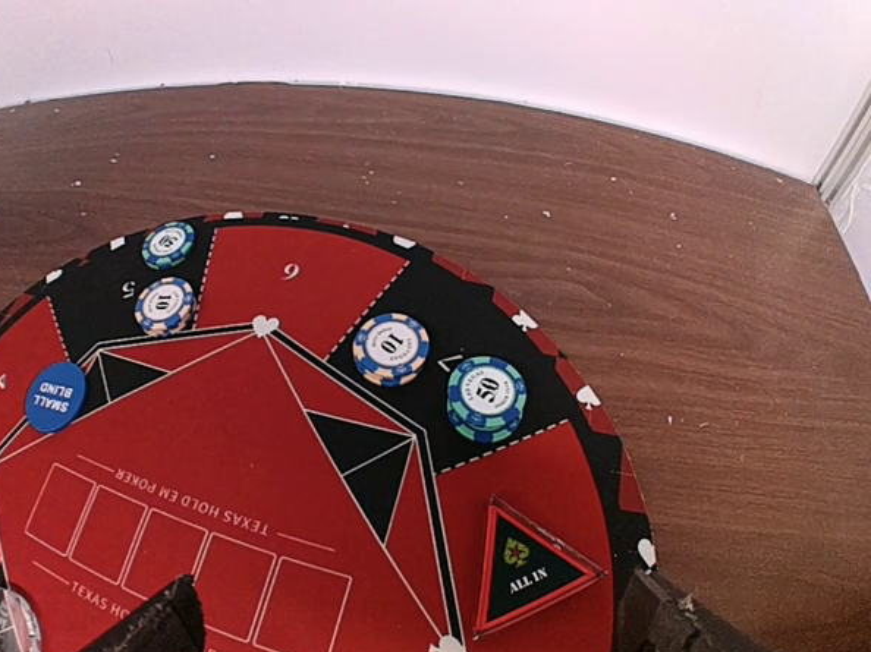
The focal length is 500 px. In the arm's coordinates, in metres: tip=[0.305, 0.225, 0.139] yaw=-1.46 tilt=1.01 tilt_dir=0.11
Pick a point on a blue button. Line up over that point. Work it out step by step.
Blue button: at (57, 391)
Spot straight below the gripper: (415, 631)
Offset right in the picture ≈ -0.219 m
Offset up in the picture ≈ 0.114 m
Picture right, in the arm's axes = (cos(yaw), sin(yaw)) = (cos(-1.46), sin(-1.46)) = (0.111, -0.994)
Picture up, in the arm's axes = (-sin(yaw), cos(yaw)) = (0.994, 0.111)
Move = offset right * picture right + offset up * picture up = -0.219 * (0.111, -0.994) + 0.114 * (0.994, 0.111) = (0.089, 0.230) m
Target = tip + move = (0.305, 0.225) + (0.089, 0.230) = (0.394, 0.455) m
Length of the move = sqrt(0.089^2 + 0.230^2) = 0.247 m
Lined up already (within 0.02 m)? 0.247 >= 0.02, so no
